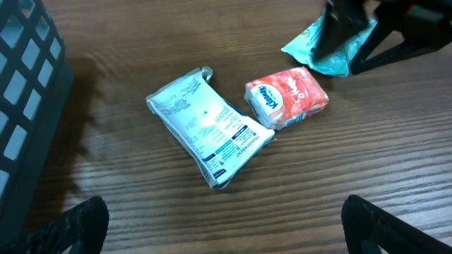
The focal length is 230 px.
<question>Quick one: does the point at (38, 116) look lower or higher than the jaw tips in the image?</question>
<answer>higher</answer>
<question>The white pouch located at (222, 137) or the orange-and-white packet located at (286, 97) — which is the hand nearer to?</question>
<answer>the white pouch</answer>
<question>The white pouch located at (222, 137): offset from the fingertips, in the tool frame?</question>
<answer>4 mm left, 29 mm down, 116 mm forward</answer>
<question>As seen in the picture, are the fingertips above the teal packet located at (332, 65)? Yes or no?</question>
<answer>no</answer>
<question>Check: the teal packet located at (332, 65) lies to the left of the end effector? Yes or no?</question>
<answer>no</answer>
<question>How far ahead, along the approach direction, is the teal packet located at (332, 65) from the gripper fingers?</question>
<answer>204 mm</answer>
